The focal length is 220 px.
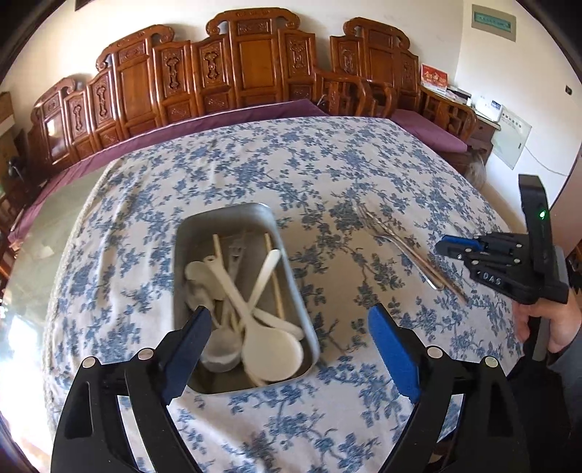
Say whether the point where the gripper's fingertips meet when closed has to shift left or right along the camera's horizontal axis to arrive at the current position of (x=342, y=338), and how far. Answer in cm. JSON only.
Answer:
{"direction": "right", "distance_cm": 5.7}

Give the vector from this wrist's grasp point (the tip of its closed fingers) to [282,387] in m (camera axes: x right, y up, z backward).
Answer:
(-0.008, -0.105, -0.062)

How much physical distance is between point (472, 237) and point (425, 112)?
140.8cm

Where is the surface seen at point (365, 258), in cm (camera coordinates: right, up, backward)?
(10.2, -1.4, -29.4)

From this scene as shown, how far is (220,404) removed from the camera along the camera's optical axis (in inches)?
6.96

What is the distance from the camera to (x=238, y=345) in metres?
0.203

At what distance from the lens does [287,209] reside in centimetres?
35.1

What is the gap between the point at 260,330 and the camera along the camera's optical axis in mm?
217

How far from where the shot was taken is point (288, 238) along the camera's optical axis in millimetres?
314

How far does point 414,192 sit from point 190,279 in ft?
1.393

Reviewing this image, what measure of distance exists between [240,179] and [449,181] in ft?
1.632

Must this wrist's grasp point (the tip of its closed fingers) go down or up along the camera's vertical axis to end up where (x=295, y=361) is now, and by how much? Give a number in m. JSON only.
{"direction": "down", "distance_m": 0.071}

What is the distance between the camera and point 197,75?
881 mm

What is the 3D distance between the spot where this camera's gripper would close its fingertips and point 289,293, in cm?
12.5

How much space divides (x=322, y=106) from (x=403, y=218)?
0.984m

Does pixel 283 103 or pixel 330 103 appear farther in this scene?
pixel 283 103

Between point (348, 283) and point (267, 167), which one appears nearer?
point (348, 283)

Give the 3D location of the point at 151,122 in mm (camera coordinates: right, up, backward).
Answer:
(-805, 724, -954)

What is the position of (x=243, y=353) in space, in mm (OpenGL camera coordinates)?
(-45, -103, -197)

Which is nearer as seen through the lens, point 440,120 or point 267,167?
point 267,167

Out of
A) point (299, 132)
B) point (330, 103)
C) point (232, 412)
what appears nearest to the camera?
point (232, 412)

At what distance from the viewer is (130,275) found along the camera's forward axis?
0.269 metres

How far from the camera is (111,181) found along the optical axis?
42.2cm

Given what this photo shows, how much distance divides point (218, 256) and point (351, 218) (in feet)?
0.676

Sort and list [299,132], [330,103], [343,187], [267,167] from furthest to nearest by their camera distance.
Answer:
[330,103]
[299,132]
[267,167]
[343,187]

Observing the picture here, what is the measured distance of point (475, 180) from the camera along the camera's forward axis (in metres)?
1.287

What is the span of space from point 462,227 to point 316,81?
3.808ft
